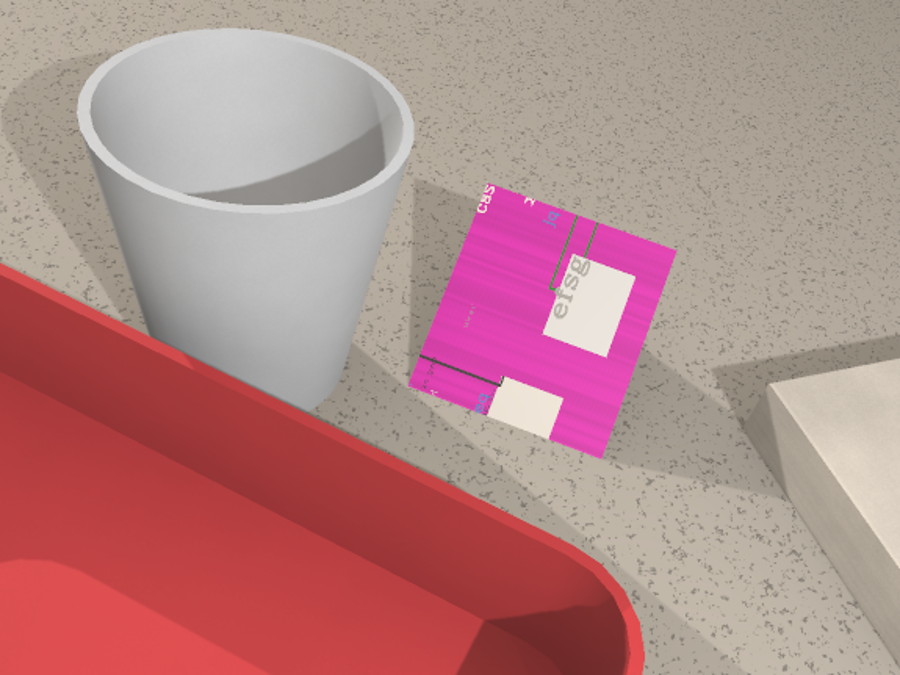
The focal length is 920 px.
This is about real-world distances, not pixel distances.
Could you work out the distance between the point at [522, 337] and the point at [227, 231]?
123 millimetres
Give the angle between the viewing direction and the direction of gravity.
45 degrees
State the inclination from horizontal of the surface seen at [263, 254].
82 degrees
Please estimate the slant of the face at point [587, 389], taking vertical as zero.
52 degrees
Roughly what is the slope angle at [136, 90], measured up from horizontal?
82 degrees
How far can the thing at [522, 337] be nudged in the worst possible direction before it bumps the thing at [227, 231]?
22 millimetres
